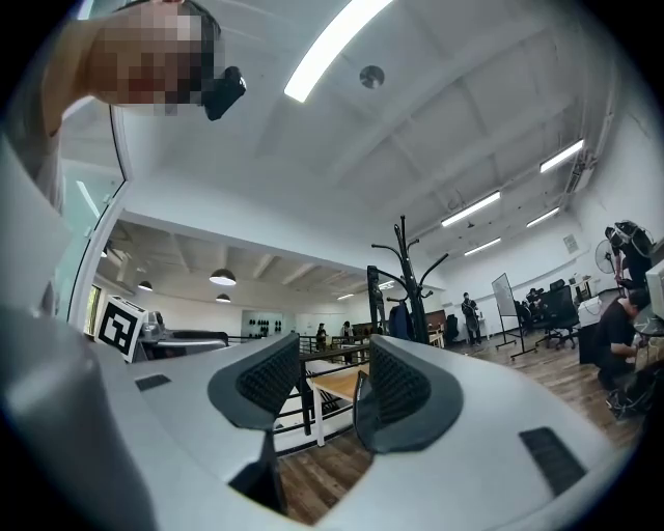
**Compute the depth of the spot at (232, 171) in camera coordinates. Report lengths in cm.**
Approx. 170.2 cm.

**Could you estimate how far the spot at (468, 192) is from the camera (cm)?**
Approx. 271.7 cm.

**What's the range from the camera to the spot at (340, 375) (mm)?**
Approx. 1395 mm.

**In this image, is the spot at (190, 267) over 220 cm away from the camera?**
Yes.

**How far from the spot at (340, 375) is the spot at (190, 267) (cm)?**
Approx. 643.5 cm.

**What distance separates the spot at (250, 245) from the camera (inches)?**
Approx. 62.4 in.

